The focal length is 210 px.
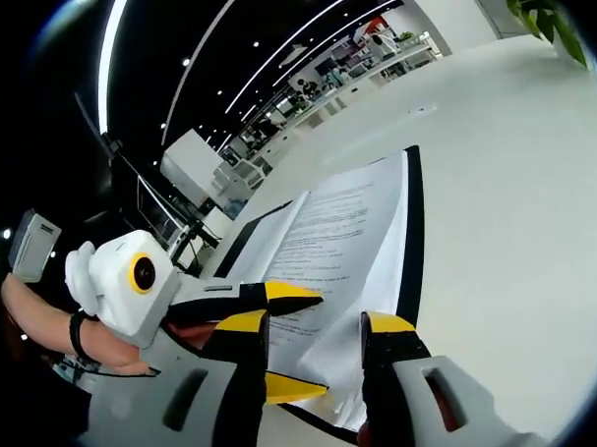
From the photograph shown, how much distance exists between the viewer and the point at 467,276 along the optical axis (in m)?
0.096

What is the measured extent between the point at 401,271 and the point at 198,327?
180 millimetres

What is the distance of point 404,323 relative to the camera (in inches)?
3.22

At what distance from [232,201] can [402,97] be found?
13.505 ft

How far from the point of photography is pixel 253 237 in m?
0.455

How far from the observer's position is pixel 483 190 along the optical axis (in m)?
0.120

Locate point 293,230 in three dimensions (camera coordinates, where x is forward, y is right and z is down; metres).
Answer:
(0.293, -0.007, 0.010)

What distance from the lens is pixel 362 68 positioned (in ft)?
9.267

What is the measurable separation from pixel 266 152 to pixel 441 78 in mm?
2788

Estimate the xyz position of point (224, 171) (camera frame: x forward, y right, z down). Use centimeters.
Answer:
(365.6, -139.4, -97.5)

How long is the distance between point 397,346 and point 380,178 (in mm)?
213

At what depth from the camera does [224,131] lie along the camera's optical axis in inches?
204.84

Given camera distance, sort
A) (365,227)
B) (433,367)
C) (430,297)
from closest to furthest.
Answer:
(433,367)
(430,297)
(365,227)

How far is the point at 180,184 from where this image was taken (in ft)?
14.126

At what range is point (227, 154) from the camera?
5.104 metres

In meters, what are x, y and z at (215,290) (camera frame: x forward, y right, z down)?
(0.163, -0.072, 0.057)

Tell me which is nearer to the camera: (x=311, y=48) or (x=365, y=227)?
(x=365, y=227)

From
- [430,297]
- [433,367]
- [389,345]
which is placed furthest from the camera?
[430,297]

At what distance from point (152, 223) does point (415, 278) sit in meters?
0.947

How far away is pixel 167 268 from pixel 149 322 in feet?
0.152

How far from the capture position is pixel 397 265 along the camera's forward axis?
5.45 inches

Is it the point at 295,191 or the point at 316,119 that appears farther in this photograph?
the point at 316,119

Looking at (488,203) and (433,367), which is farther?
(488,203)
